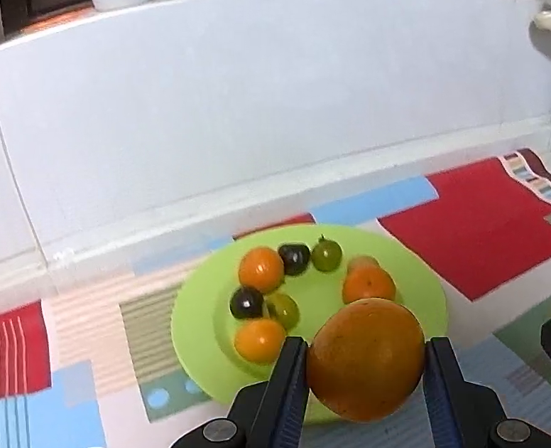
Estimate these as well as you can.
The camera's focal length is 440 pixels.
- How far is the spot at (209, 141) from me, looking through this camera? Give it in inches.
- I'd say 15.8 in.
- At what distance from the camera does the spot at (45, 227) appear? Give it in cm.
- Its depth is about 37.1 cm.
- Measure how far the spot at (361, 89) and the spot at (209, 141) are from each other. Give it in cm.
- Roughly 16.7 cm.
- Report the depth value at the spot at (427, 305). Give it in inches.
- Maybe 12.7 in.
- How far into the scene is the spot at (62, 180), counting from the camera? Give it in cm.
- I'd say 35.9 cm.
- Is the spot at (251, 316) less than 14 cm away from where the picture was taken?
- no
